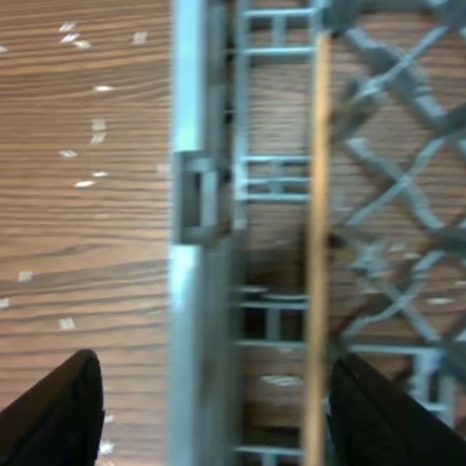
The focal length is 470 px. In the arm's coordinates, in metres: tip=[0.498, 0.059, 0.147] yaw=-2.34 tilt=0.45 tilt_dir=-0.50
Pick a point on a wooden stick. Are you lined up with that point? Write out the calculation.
Wooden stick: pixel (315, 375)
Spot straight below the gripper: (250, 277)
Gap right in the image ≈ 0.030 m
Gap up in the image ≈ -0.041 m
Image right, in the arm's axes = (cos(yaw), sin(yaw)) = (cos(-2.34), sin(-2.34)) = (-0.696, -0.718)
Image up, in the arm's axes = (-sin(yaw), cos(yaw)) = (0.718, -0.696)
Move = gap right · image right + gap up · image up = 0.030 · (-0.696, -0.718) + (-0.041) · (0.718, -0.696) = (-0.050, 0.007) m
Goal = tip + move = (0.498, 0.059) + (-0.050, 0.007) = (0.448, 0.066) m
Length of the move = √((-0.050)² + 0.007²) = 0.050 m
Lined up (within 0.02 m)? 0.050 ≥ 0.02, so no
